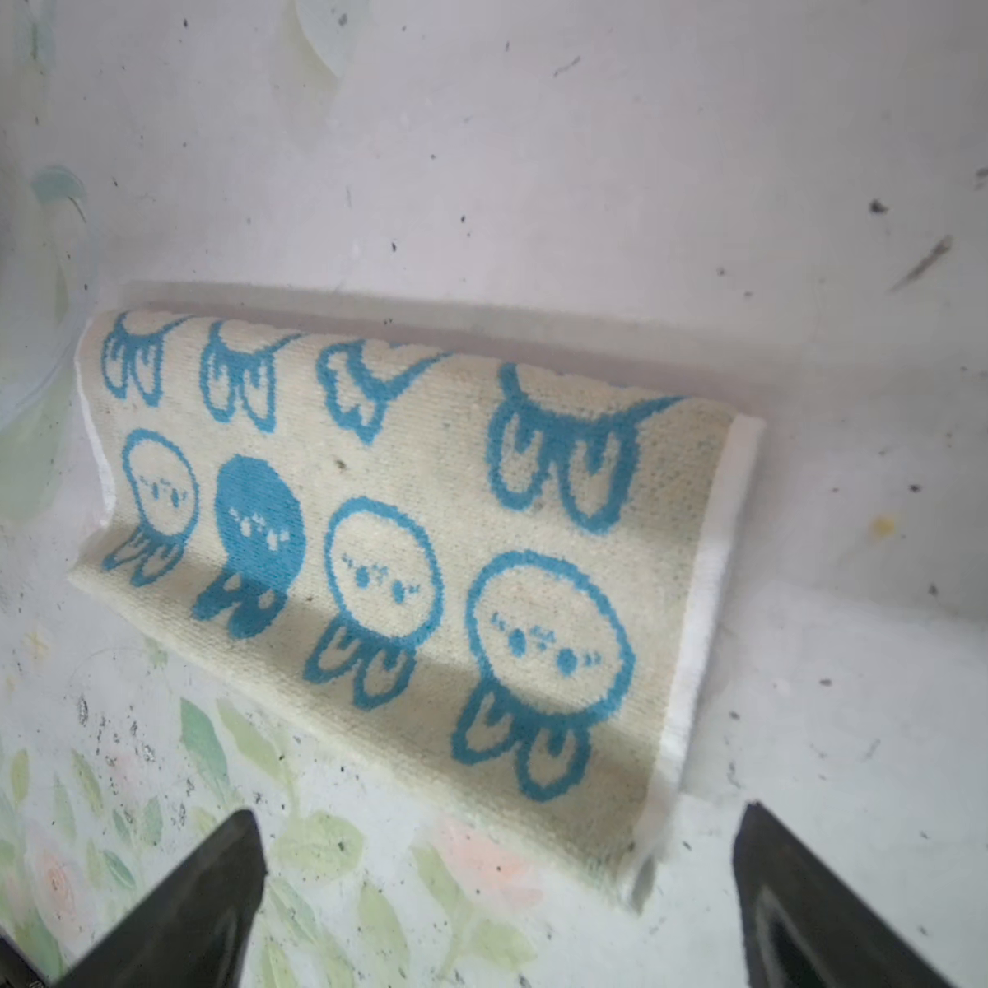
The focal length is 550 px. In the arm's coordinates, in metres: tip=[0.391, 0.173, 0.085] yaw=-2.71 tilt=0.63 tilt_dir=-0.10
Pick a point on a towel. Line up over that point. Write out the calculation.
Towel: pixel (421, 537)
Going straight down, the gripper lands at: (612, 694)
Error right in the image: about -0.058 m
Error up in the image: about 0.033 m
Image right, in the arm's axes = (cos(yaw), sin(yaw)) = (cos(-2.71), sin(-2.71)) = (-0.908, -0.418)
Image up, in the arm's axes = (-sin(yaw), cos(yaw)) = (0.418, -0.908)
Move = error right * image right + error up * image up = -0.058 * (-0.908, -0.418) + 0.033 * (0.418, -0.908) = (0.066, -0.006) m
Target = tip + move = (0.391, 0.173) + (0.066, -0.006) = (0.457, 0.167) m
Length of the move = sqrt(0.066^2 + (-0.006)^2) = 0.066 m
Already lined up (within 0.02 m)? 0.066 >= 0.02, so no
